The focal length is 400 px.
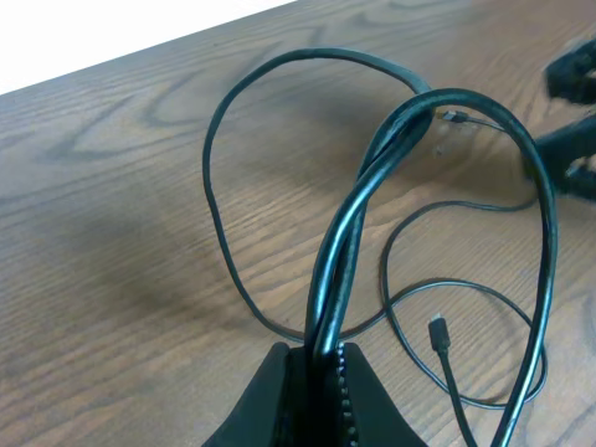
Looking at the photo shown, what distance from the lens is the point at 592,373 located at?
365 millimetres

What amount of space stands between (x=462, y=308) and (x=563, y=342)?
104mm

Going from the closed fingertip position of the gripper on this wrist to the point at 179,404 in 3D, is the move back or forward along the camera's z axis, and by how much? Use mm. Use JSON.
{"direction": "forward", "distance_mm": 217}

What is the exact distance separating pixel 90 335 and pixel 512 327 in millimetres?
375

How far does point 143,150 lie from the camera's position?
419 mm

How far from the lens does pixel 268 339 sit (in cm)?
34.4

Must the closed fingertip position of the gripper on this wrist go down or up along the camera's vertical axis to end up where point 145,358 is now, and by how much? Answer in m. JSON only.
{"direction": "down", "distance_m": 0.073}

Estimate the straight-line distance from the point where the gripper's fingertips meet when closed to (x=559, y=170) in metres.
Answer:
0.10

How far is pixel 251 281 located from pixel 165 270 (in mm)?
76

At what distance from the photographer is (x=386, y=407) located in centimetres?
6.3

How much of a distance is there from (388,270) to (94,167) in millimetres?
304

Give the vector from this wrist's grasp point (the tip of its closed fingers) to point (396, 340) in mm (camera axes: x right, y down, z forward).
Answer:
(85, 71, 262)

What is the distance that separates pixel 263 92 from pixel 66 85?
215 mm

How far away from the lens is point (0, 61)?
0.41 m

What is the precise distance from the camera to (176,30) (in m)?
0.50

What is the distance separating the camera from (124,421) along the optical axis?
302mm

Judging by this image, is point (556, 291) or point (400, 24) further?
point (400, 24)

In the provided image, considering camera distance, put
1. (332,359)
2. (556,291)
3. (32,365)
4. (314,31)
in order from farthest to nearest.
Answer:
(314,31) > (556,291) > (32,365) > (332,359)

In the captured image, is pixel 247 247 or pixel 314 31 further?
pixel 314 31

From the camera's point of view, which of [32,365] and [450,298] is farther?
[450,298]

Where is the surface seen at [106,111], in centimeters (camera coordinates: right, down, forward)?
(-20.4, -12.0, 43.8)

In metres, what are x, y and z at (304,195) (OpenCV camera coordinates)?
(0.007, -0.029, 0.419)

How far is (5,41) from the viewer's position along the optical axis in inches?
15.80

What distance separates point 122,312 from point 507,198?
1.364ft

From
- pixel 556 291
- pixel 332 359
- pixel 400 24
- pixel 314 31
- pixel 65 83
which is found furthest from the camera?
pixel 400 24

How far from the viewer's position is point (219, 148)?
0.43 meters

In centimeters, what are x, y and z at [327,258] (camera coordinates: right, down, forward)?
(0.7, 0.8, 9.1)
